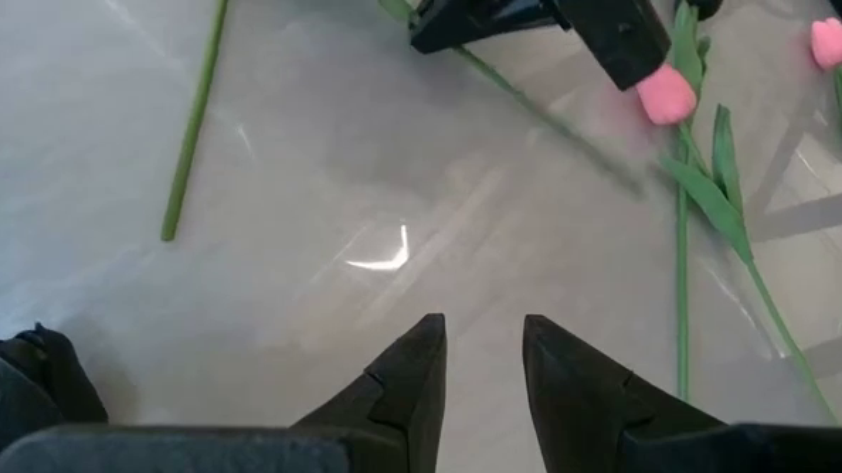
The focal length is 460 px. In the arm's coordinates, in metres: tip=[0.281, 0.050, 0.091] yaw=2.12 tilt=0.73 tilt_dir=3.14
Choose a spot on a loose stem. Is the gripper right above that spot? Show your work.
Loose stem: pixel (190, 128)
Spot straight below the gripper: (373, 357)
Error right in the picture ≈ -0.081 m
Error up in the picture ≈ 0.088 m
Picture right, in the arm's axes = (cos(yaw), sin(yaw)) = (cos(2.12), sin(2.12)) = (-0.522, 0.853)
Picture up, in the arm's axes = (-sin(yaw), cos(yaw)) = (-0.853, -0.522)
Move = error right × picture right + error up × picture up = -0.081 × (-0.522, 0.853) + 0.088 × (-0.853, -0.522) = (-0.033, -0.115) m
New position = tip + move = (0.281, 0.050) + (-0.033, -0.115) = (0.248, -0.065) m
Length of the move = √((-0.033)² + (-0.115)²) = 0.120 m
Lined up (within 0.02 m)? 0.120 ≥ 0.02, so no
